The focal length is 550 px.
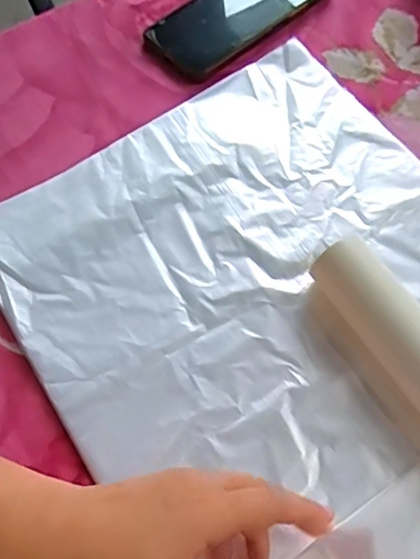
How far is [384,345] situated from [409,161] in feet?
0.50

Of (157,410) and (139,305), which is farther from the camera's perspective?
(139,305)

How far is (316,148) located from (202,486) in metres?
0.27

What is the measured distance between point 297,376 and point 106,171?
0.679ft

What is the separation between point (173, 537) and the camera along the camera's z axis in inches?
9.51

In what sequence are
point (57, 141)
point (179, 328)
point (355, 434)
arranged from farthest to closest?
1. point (57, 141)
2. point (179, 328)
3. point (355, 434)

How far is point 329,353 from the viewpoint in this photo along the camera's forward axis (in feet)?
1.14

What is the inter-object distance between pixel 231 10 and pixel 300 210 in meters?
0.20

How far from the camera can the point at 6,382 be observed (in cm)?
35.7

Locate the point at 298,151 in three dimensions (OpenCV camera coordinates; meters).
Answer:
(0.066, -0.094, 0.423)

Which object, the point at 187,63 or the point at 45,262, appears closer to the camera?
the point at 45,262

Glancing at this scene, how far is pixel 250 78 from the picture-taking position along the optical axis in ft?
1.50

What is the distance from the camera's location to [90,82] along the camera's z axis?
0.48 meters

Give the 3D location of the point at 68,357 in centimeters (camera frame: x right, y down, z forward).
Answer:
(-9.3, 5.2, 35.7)

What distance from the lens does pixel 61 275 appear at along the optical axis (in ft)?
1.26

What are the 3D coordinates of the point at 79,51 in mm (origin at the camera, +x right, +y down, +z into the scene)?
(-113, -197, 494)

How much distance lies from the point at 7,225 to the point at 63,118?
0.11 m

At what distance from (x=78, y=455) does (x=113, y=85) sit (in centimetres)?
30.4

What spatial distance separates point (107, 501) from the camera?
259 millimetres

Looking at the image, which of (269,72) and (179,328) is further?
(269,72)

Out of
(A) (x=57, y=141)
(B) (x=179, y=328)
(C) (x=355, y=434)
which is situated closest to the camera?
(C) (x=355, y=434)

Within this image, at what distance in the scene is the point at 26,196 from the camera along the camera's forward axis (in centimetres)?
41.8

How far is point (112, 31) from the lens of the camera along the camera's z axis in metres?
0.50
